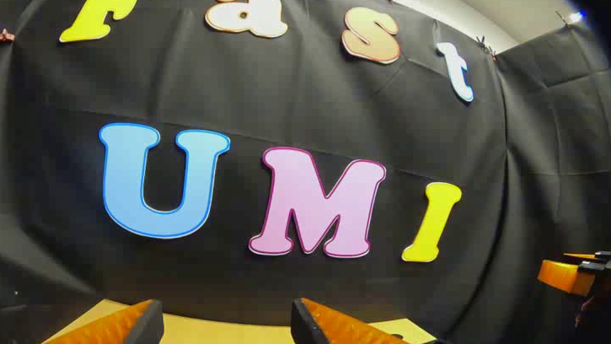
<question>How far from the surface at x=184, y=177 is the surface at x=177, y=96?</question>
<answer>~23 cm</answer>
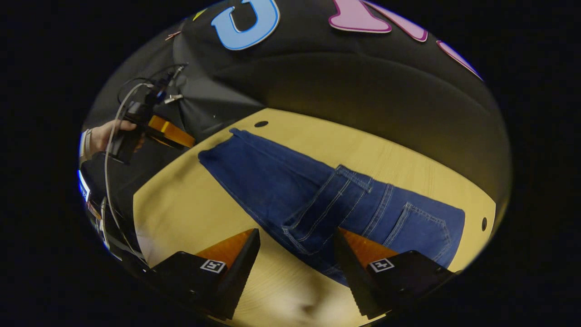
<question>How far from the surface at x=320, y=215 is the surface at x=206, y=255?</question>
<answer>~15 cm</answer>
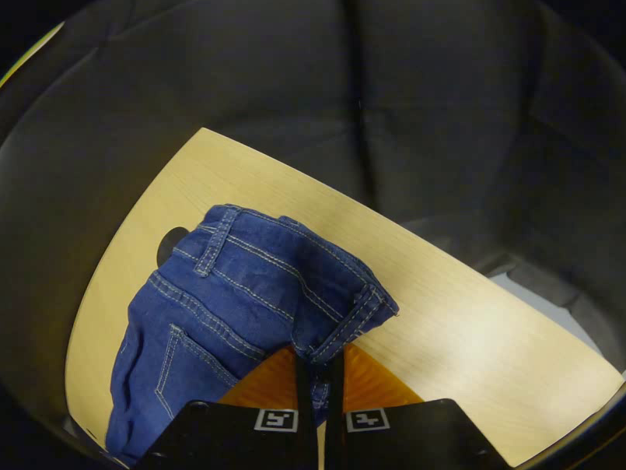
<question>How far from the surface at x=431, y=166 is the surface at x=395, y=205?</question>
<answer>~12 cm</answer>
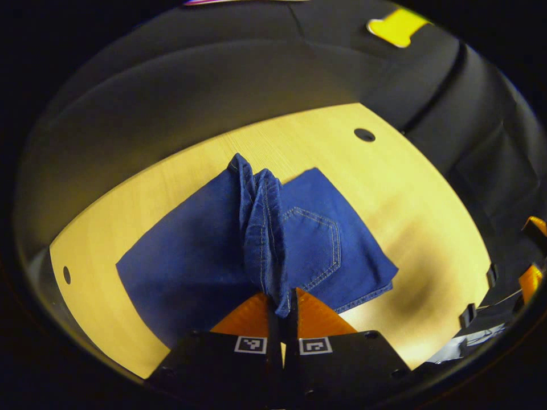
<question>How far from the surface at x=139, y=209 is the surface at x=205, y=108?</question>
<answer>~23 cm</answer>
